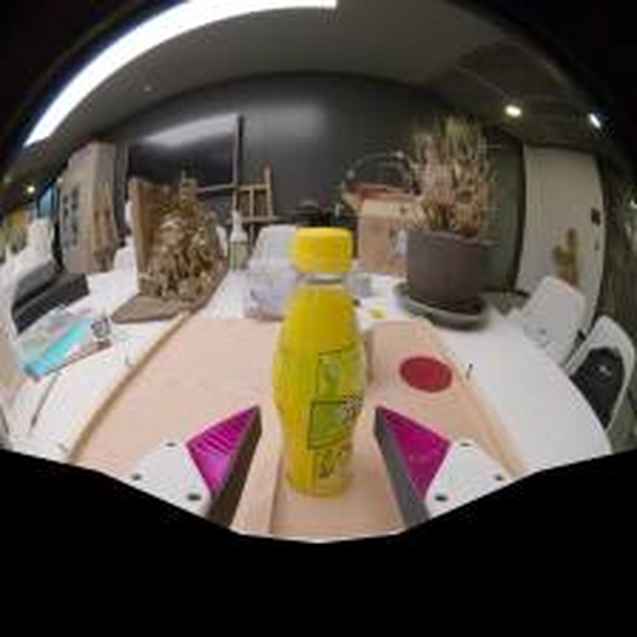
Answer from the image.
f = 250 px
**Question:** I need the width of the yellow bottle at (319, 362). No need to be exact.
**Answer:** About 5 centimetres.

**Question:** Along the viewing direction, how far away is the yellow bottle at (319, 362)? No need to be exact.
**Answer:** About 13 centimetres.

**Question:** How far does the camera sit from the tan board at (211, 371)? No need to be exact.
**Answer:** About 37 centimetres.

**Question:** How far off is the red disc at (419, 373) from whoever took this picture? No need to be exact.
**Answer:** About 36 centimetres.

